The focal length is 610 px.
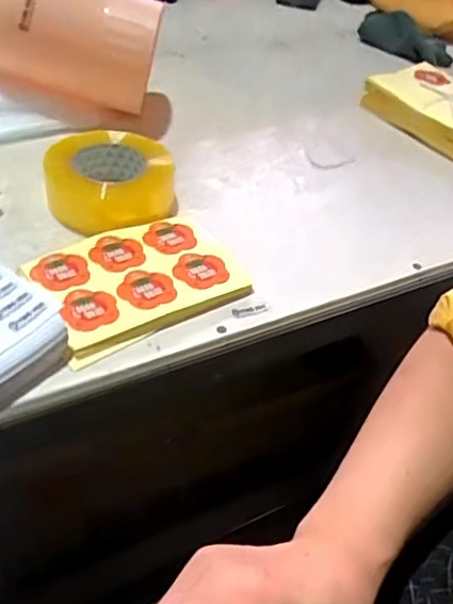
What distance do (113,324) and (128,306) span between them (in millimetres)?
24

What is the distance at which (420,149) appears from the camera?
0.824 meters

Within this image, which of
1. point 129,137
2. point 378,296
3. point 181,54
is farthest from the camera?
point 181,54

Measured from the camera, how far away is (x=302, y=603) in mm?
281

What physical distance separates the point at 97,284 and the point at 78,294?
0.076ft

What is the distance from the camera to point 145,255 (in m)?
0.610

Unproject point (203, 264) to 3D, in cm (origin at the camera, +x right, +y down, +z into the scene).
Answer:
(-2.4, -3.6, 60.9)

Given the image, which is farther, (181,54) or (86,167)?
(181,54)

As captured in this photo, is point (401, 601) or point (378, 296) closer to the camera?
point (401, 601)

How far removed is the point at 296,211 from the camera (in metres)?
0.722

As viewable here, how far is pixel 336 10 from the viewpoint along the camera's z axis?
48.60 inches

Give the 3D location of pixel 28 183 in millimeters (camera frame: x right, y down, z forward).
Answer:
(-234, -138, 724)

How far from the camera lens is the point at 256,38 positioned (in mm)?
1102

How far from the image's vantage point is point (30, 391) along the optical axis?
485 millimetres

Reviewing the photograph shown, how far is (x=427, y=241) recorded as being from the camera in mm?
780

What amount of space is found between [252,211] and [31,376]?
0.324 m

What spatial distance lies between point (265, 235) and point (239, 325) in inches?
5.57

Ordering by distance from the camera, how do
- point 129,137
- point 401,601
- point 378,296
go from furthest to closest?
1. point 129,137
2. point 378,296
3. point 401,601

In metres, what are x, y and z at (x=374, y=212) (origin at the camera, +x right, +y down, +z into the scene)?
(0.178, -0.106, 0.753)

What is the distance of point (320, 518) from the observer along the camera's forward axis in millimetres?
354

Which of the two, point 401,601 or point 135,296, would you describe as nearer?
point 401,601

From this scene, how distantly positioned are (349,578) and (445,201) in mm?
604

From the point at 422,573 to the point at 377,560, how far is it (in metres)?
0.091
